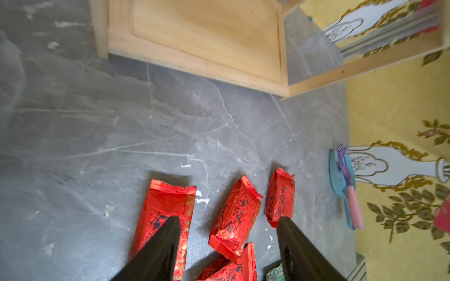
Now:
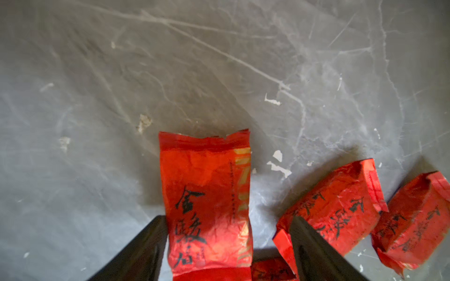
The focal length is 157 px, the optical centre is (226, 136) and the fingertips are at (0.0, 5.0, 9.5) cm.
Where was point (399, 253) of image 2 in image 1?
[277, 217]
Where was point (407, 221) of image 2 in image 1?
[275, 198]
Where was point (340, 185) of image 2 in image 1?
[234, 195]
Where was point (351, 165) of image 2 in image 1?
[238, 181]
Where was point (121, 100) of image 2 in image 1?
[91, 202]
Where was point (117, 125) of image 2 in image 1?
[90, 219]
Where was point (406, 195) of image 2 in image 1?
[271, 184]
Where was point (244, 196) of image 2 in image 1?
[188, 223]
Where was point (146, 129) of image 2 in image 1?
[111, 212]
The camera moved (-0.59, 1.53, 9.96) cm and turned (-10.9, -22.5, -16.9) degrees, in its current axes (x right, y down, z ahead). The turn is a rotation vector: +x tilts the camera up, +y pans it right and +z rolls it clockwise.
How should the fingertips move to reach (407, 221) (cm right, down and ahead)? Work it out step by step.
Match in image 1: (275, 198)
Lens distortion: small
Without the rotation = (275, 198) rotated by (10.9, 22.5, 16.9) degrees = (328, 197)
Shift in x = 328 - 407 = -79 px
Pixels from centre = 328 - 226 = 102 px
Depth = (focal length * move right - pixels from centre * move ahead) / shift = (157 * (-0.59) - 102 * 9.96) / (-79) = (-92.63 - 1015.92) / (-79) = -1108.55 / (-79) = 14.0 cm
Right of the camera ~ 16.2 cm
Down from the camera ~ 7.1 cm
From the fingertips = (right, down, depth) - fingertips = (16.2, 7.1, 14.0) - (0.0, 5.0, 9.5) = (16.2, 2.1, 4.5) cm
Between the fingers? no
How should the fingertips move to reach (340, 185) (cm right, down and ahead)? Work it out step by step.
Match in image 1: (234, 195)
Lens distortion: small
Without the rotation = (234, 195) rotated by (10.9, 22.5, 16.9) degrees = (283, 175)
Shift in x = 283 - 340 = -57 px
Pixels from centre = 283 - 226 = 57 px
Depth = (focal length * move right - pixels from centre * move ahead) / shift = (157 * (-0.59) - 57 * 9.96) / (-57) = (-92.63 - 567.72) / (-57) = -660.35 / (-57) = 11.6 cm
Right of the camera ~ 8.5 cm
Down from the camera ~ 3.4 cm
From the fingertips = (right, down, depth) - fingertips = (8.5, 3.4, 11.6) - (0.0, 5.0, 9.5) = (8.5, -1.6, 2.1) cm
Between the fingers? no
